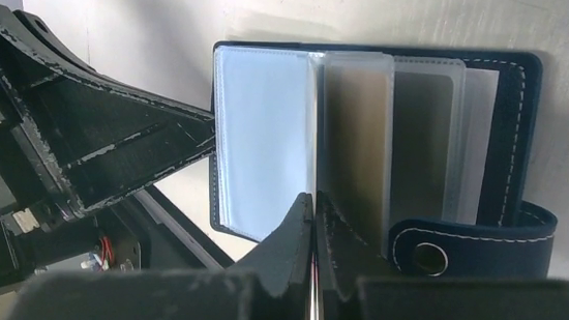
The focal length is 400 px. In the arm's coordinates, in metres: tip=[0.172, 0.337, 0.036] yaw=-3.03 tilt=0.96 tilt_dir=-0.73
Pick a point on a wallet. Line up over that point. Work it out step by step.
Wallet: pixel (414, 138)
Going straight down, the gripper lands at: (368, 174)
Error right in the image ≈ 0.025 m
Error up in the image ≈ 0.020 m
Image right, in the arm's axes = (cos(yaw), sin(yaw)) = (cos(-3.03), sin(-3.03)) = (-0.994, -0.111)
Image up, in the arm's axes = (-sin(yaw), cos(yaw)) = (0.111, -0.994)
Move = error right × image right + error up × image up = 0.025 × (-0.994, -0.111) + 0.020 × (0.111, -0.994) = (-0.023, -0.023) m
New position = tip + move = (0.172, 0.337) + (-0.023, -0.023) = (0.149, 0.314) m
Length of the move = √((-0.023)² + (-0.023)²) = 0.033 m
Already lined up (within 0.02 m)? 0.033 ≥ 0.02, so no
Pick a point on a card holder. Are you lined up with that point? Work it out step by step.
Card holder: pixel (508, 242)
Going straight down, the gripper lands at: (368, 174)
Error right in the image ≈ 0.067 m
Error up in the image ≈ -0.001 m
Image right, in the arm's axes = (cos(yaw), sin(yaw)) = (cos(-3.03), sin(-3.03)) = (-0.994, -0.111)
Image up, in the arm's axes = (-sin(yaw), cos(yaw)) = (0.111, -0.994)
Move = error right × image right + error up × image up = 0.067 × (-0.994, -0.111) + (-0.001) × (0.111, -0.994) = (-0.067, -0.006) m
New position = tip + move = (0.172, 0.337) + (-0.067, -0.006) = (0.105, 0.331) m
Length of the move = √((-0.067)² + (-0.006)²) = 0.067 m
Lined up (within 0.02 m)? 0.067 ≥ 0.02, so no
